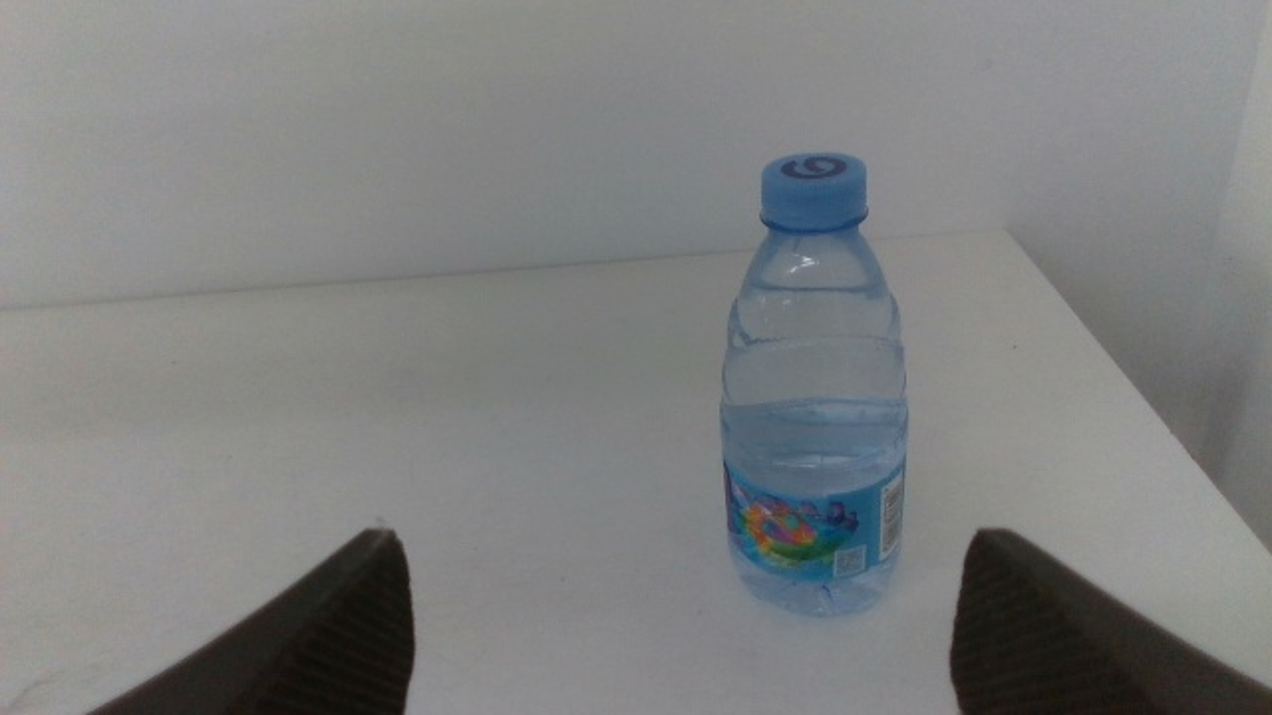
Is the blue cap at [809, 181] or the bottle the larger object in real life? the bottle
can you tell me if the bottle is down or up from the blue cap at [809, 181] in the picture? down
